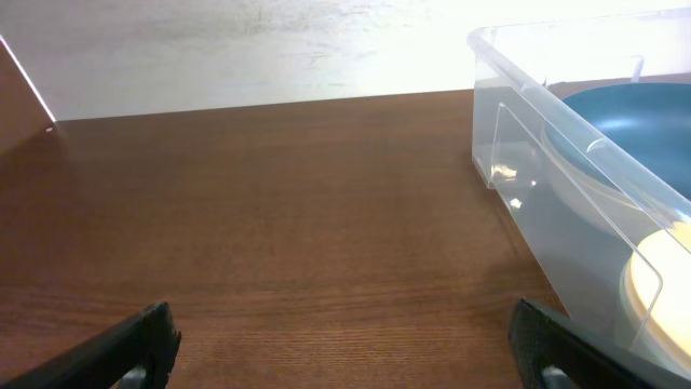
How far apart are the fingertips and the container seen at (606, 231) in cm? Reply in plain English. About 16.3 cm.
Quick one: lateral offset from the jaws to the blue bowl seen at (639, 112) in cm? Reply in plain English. 29.7 cm to the right, approximately.
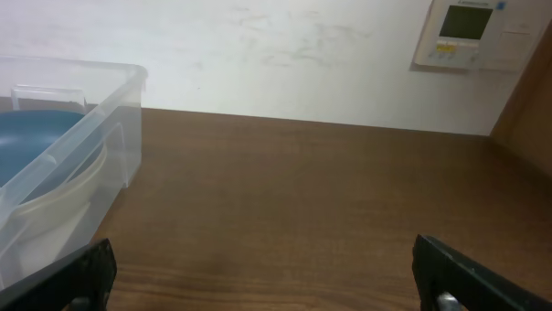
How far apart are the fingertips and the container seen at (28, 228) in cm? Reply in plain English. About 17.0 cm.
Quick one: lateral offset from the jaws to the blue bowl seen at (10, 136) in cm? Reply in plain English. 31.7 cm to the left, approximately.
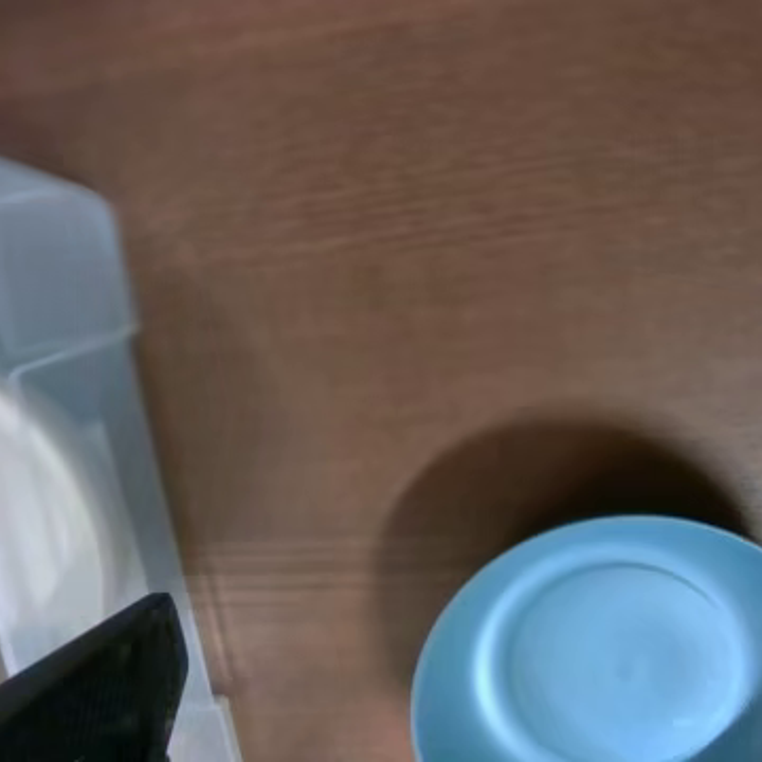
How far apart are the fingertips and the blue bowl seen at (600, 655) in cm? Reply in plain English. About 28.4 cm.
